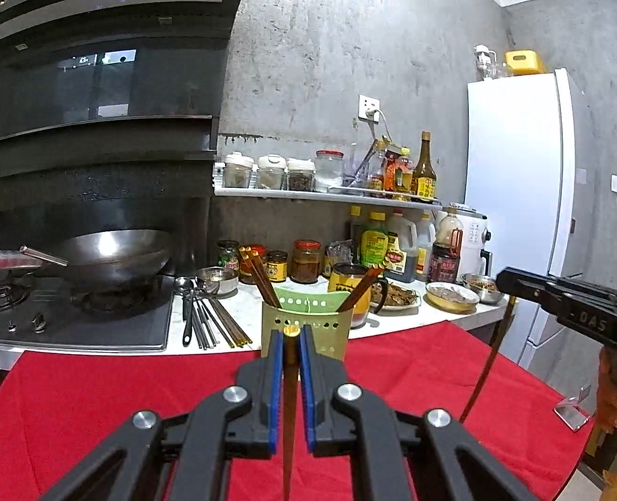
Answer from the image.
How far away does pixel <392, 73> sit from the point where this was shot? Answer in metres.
0.942 m

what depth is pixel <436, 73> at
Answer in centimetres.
101.3 cm

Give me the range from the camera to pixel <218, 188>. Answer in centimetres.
70.6 cm

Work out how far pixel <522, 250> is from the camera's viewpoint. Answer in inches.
35.3 in

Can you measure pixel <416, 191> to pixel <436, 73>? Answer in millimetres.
608 mm

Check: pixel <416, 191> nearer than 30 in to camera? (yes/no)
No

